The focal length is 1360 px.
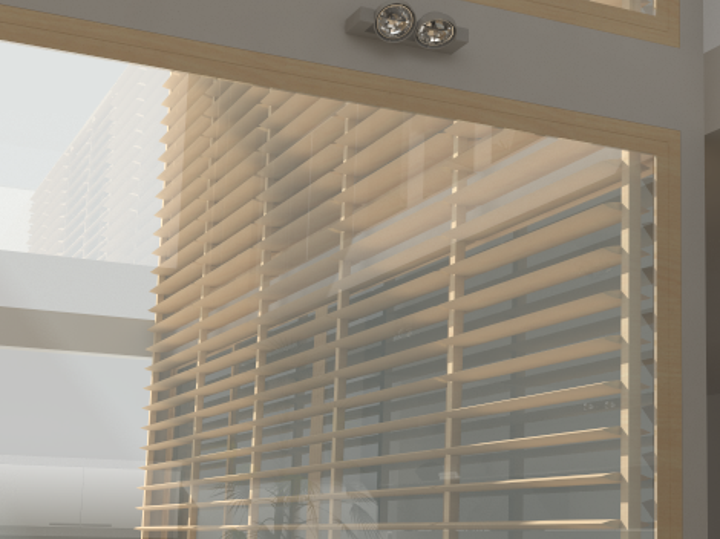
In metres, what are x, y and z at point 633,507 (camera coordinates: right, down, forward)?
(0.88, 0.77, 4.31)

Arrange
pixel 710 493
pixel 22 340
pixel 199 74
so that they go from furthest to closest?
pixel 710 493
pixel 199 74
pixel 22 340

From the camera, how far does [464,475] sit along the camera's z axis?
4104 mm

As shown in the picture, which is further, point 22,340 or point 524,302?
point 524,302

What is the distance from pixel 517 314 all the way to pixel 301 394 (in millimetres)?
763

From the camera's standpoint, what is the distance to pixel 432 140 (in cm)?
426

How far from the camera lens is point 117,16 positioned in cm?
395

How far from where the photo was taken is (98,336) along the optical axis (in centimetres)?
378

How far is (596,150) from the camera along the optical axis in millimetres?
4484

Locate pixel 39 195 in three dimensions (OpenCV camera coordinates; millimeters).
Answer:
(-858, -199, 3786)

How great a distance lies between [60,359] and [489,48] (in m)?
1.68

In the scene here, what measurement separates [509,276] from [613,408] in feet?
1.82

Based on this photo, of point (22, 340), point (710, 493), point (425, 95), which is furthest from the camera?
point (710, 493)

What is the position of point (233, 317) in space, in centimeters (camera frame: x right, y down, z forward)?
(-36, 14, 392)

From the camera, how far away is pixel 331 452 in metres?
3.96

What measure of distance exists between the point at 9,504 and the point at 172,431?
0.46 m

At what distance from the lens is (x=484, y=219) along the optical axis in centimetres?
428

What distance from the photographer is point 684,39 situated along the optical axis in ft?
15.4

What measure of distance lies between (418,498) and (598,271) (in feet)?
3.21

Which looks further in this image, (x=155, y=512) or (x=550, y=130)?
(x=550, y=130)

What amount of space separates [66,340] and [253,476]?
2.08ft

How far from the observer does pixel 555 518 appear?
165 inches

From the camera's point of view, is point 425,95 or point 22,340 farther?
point 425,95
